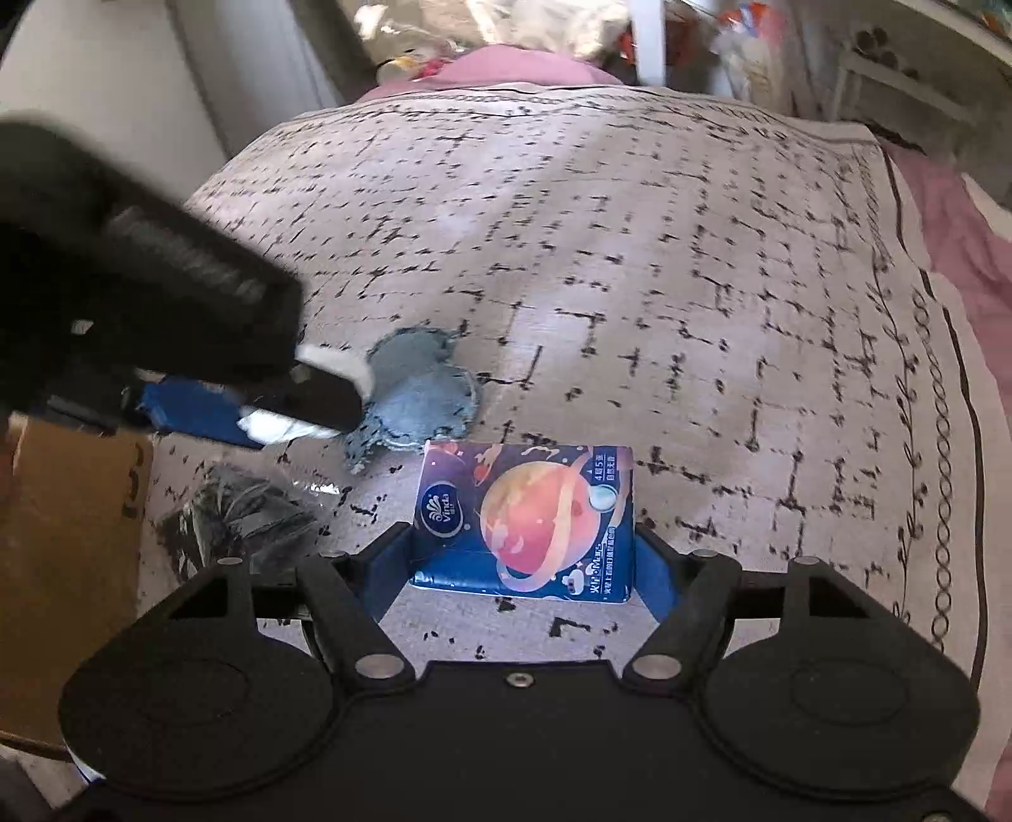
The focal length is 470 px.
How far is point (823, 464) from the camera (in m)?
0.170
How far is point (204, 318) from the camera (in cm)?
7.1
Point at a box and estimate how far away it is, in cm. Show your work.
Pixel: (507, 520)
Endpoints: (414, 519), (633, 524)
Size in pixels = sqrt((633 - 414)^2 + (524 - 519)^2) = 219 px
Actual size: about 6.2 cm
Depth = focal length * actual size / size in pixels = 470 * 6.2 / 219 = 13.3 cm
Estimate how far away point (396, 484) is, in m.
0.188
